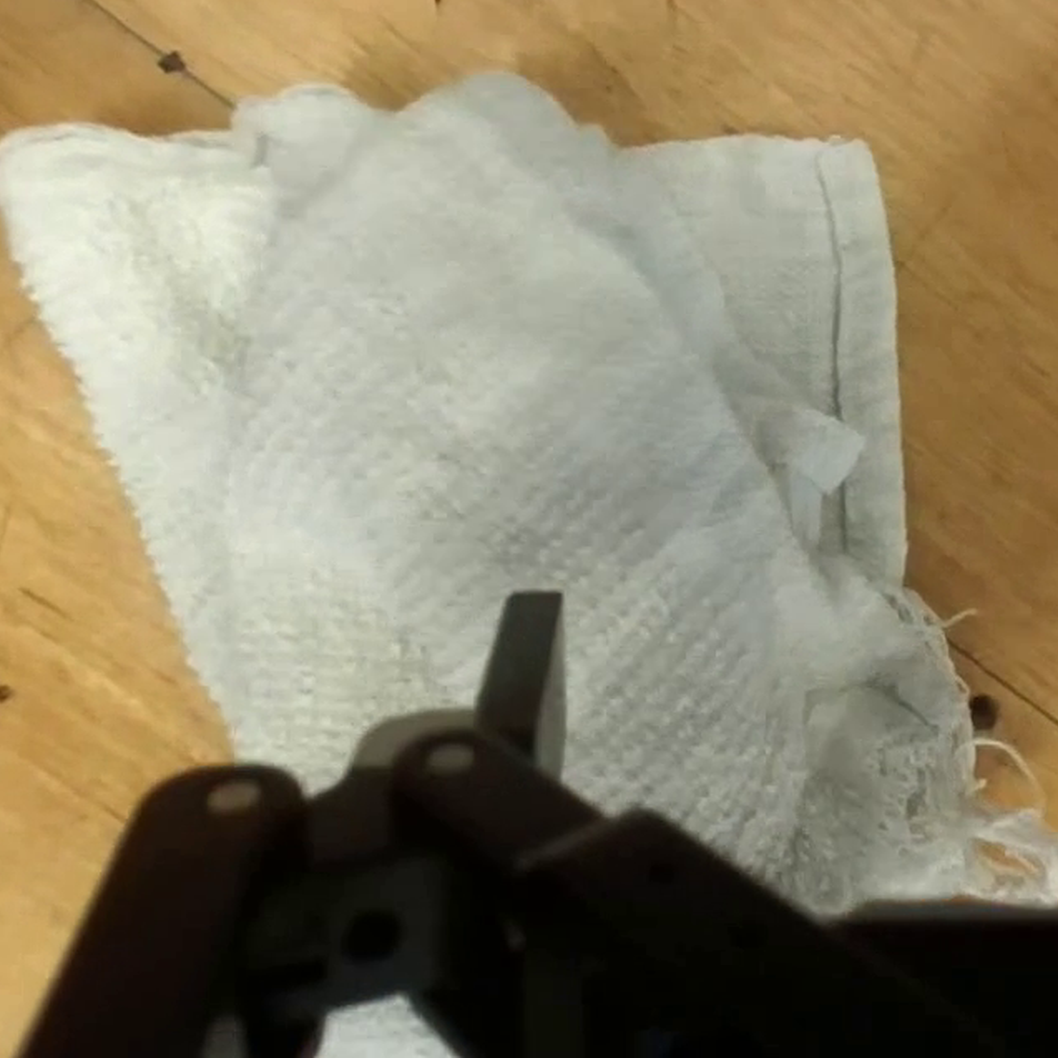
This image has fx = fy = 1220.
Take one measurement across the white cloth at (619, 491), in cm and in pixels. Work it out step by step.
Physical size ≈ 16.3 cm
Endpoints: (177, 619), (897, 412)
Apparent size = √((897 − 177)² + (619 − 412)²) = 749 px
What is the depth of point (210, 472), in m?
0.251
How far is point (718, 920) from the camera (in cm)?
8.6
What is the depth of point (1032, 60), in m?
0.261
